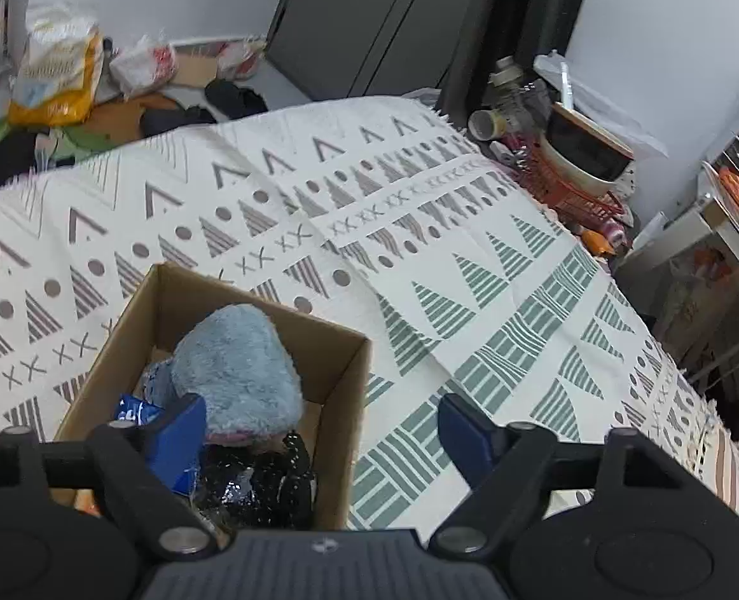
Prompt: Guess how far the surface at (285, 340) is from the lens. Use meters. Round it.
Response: 0.32 meters

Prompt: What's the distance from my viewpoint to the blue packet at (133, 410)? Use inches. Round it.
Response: 11 inches

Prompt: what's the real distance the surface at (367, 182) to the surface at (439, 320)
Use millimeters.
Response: 196 millimeters

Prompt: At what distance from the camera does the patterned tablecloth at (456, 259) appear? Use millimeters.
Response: 543 millimeters

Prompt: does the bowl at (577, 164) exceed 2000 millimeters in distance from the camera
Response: No

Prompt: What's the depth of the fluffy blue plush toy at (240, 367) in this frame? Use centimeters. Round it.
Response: 25 centimeters

